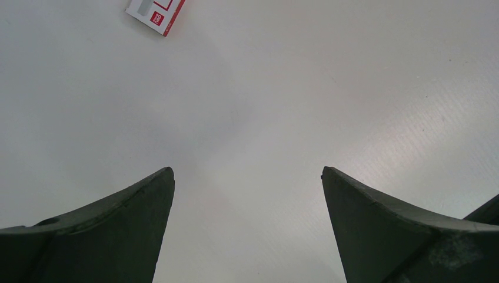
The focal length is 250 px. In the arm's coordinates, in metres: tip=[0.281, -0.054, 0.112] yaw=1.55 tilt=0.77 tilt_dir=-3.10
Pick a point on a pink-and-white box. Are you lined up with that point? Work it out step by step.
Pink-and-white box: pixel (156, 12)
Going straight down, the gripper lands at: (256, 149)
Offset right in the image ≈ -0.088 m
Offset up in the image ≈ 0.127 m
Image right, in the arm's axes = (cos(yaw), sin(yaw)) = (cos(1.55), sin(1.55)) = (0.021, 1.000)
Image up, in the arm's axes = (-sin(yaw), cos(yaw)) = (-1.000, 0.021)
Move = offset right × image right + offset up × image up = -0.088 × (0.021, 1.000) + 0.127 × (-1.000, 0.021) = (-0.129, -0.085) m
Goal = tip + move = (0.281, -0.054) + (-0.129, -0.085) = (0.152, -0.139) m
Distance to move = √((-0.129)² + (-0.085)²) = 0.154 m
Lined up (within 0.02 m)? 0.154 ≥ 0.02, so no
